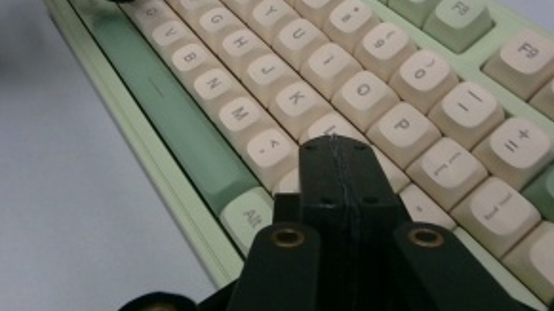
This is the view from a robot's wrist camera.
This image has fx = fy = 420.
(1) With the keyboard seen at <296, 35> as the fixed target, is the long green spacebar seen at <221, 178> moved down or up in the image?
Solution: up
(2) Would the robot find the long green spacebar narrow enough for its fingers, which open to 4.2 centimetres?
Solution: Yes.
